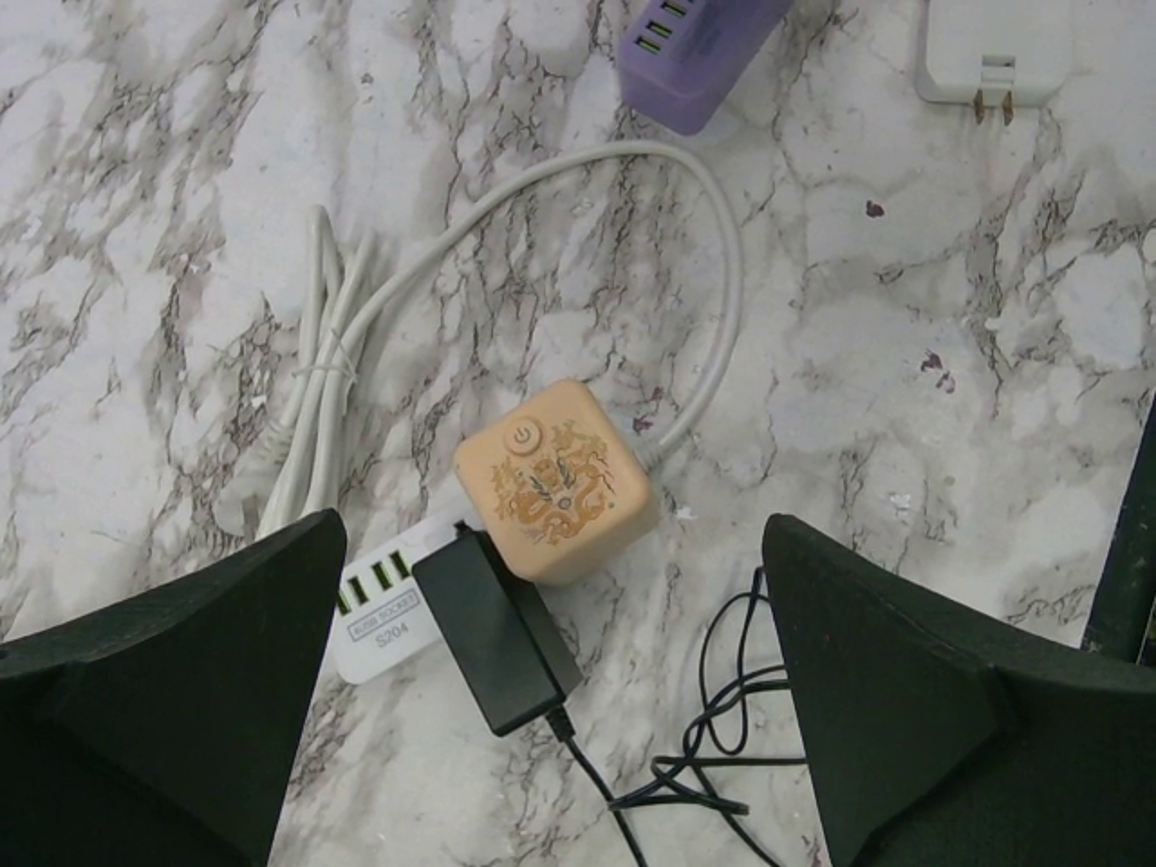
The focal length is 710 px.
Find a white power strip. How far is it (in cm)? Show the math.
Pixel: (383, 622)
Edges: (379, 546), (436, 640)
Apparent size = √((436 − 379)² + (640 − 546)²) = 110 px
Actual size ≈ 4.8 cm
Distance = focal length × actual size ÷ apparent size = 710 × 4.8 ÷ 110 = 31.0 cm
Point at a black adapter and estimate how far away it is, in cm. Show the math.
Pixel: (515, 660)
Edges: (454, 542), (542, 714)
Apparent size = √((542 − 454)² + (714 − 542)²) = 193 px
Actual size ≈ 6.9 cm
Distance = focal length × actual size ÷ apparent size = 710 × 6.9 ÷ 193 = 25.4 cm
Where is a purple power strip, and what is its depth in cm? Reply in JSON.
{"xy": [689, 49], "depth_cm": 33.0}
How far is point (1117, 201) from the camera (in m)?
0.324
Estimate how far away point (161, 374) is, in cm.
37.4
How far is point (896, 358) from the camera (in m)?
0.326
